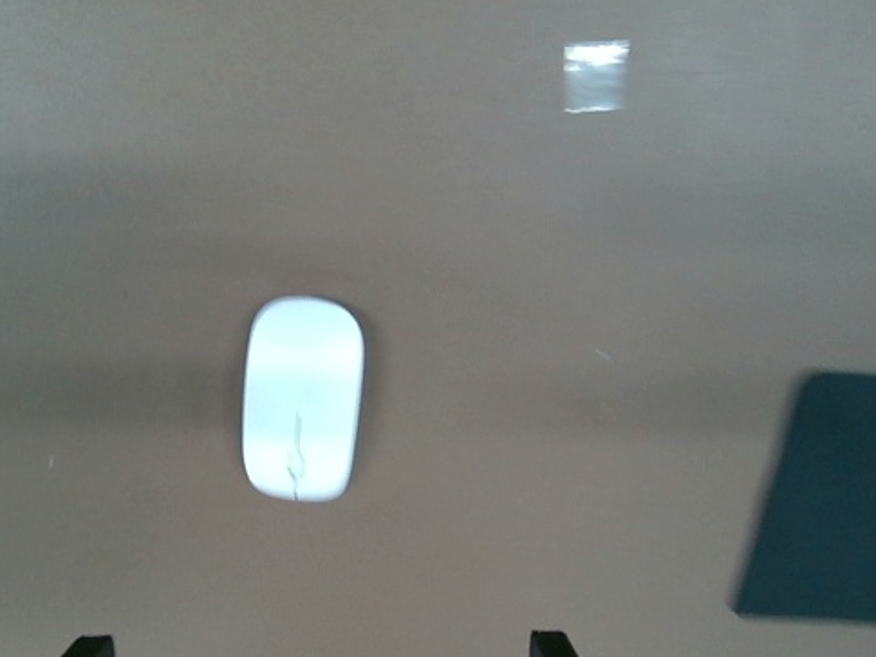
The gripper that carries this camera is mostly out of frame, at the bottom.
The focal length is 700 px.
how much distance between gripper fingers and the mouse near (306, 342)
Answer: Something like 212 mm.
